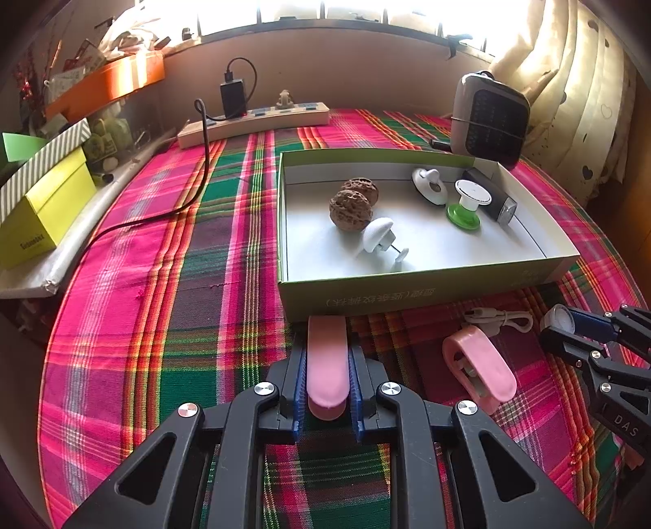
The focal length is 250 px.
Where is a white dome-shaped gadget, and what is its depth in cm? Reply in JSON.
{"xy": [378, 236], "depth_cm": 14.8}
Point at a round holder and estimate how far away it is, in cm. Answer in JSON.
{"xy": [462, 213], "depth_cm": 18.5}
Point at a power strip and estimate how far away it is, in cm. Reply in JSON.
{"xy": [306, 114], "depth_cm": 33.3}
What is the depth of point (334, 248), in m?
0.17
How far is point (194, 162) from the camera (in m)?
0.28
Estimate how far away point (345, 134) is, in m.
0.32
